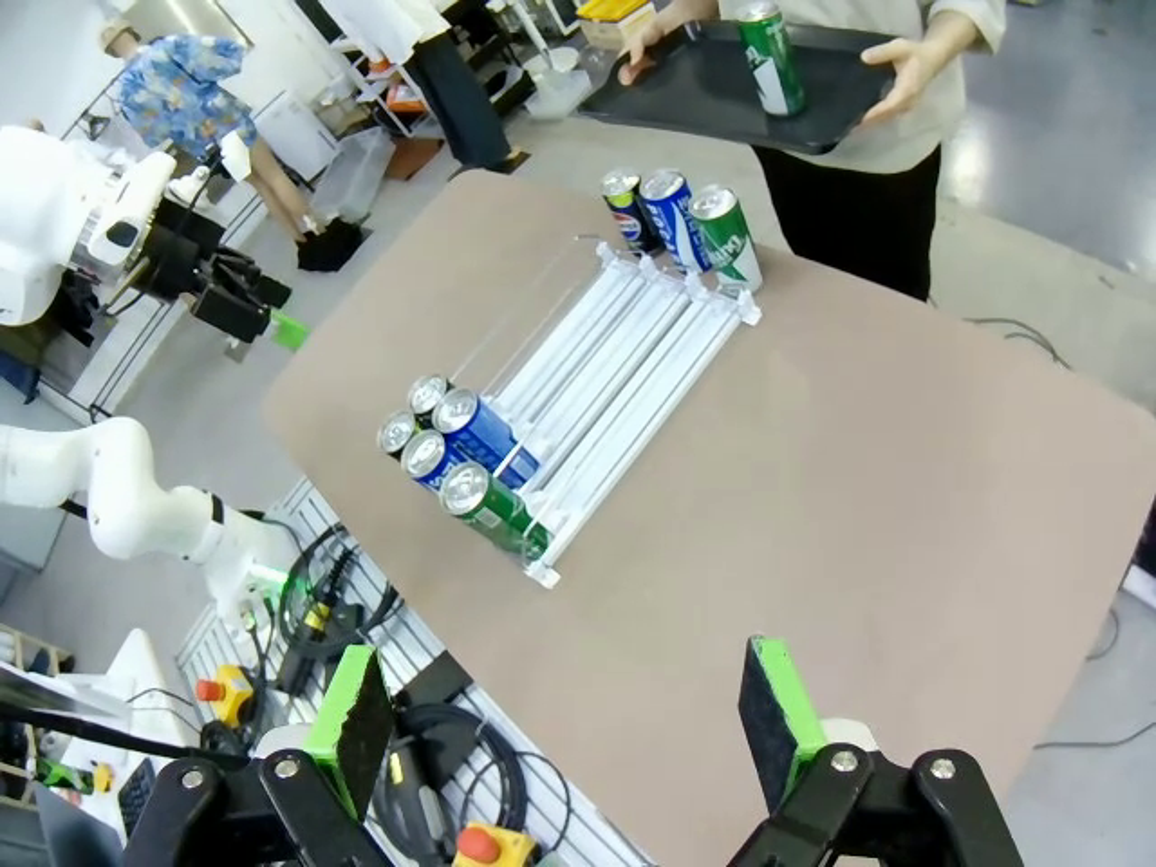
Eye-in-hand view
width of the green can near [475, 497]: 0.048 meters
